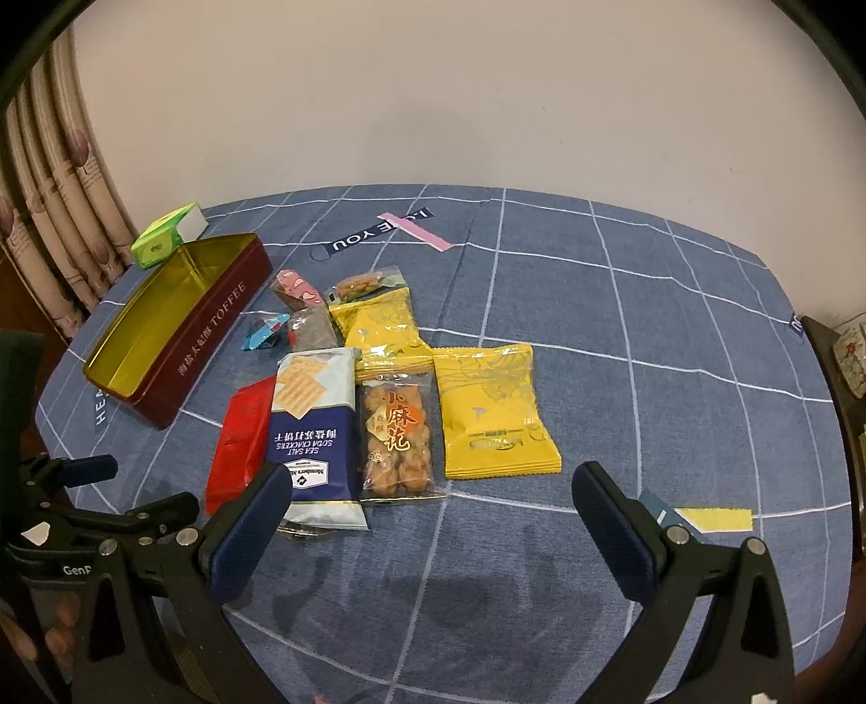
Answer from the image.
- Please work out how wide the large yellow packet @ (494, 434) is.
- 6.0 centimeters
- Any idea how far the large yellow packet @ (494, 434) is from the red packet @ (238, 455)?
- 16.8 centimeters
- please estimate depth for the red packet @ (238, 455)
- 19.2 centimeters
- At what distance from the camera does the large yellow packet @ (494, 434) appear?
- 19.4 centimeters
